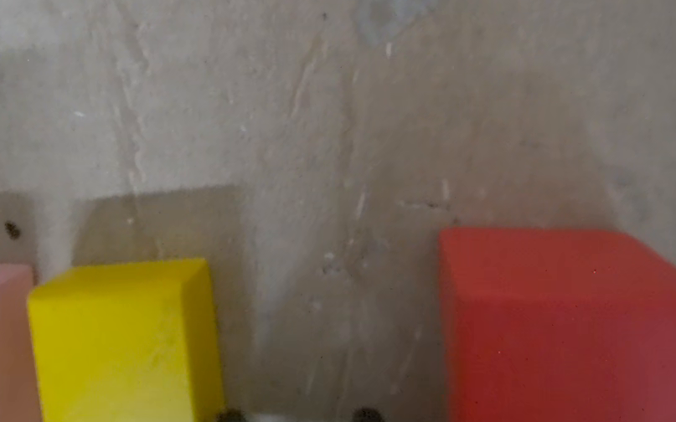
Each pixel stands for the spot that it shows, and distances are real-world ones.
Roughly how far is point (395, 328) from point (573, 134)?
43 mm

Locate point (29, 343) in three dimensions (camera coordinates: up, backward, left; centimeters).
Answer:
(-2.2, -10.5, 5.7)

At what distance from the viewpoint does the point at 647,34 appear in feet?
0.301

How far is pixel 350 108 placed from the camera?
98mm

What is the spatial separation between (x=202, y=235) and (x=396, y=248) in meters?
0.035

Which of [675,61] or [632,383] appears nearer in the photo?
[632,383]

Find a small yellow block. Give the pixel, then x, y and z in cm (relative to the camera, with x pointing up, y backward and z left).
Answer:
[127,408], at (-2.9, -9.3, 3.4)

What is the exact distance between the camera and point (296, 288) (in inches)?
4.14

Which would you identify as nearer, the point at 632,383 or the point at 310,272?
the point at 632,383

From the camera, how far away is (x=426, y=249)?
4.01 inches

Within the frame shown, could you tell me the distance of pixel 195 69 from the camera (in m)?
0.099

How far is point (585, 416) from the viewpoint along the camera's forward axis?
0.239 feet

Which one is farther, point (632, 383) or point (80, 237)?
point (80, 237)

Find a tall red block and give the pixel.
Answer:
[580,408]

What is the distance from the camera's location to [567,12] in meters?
0.092

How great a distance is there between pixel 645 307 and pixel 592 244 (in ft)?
0.070

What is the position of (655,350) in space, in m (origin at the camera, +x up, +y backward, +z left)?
(-0.014, -0.071, -0.036)

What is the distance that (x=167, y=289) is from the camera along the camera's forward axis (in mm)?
91

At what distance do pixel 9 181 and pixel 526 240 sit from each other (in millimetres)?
94
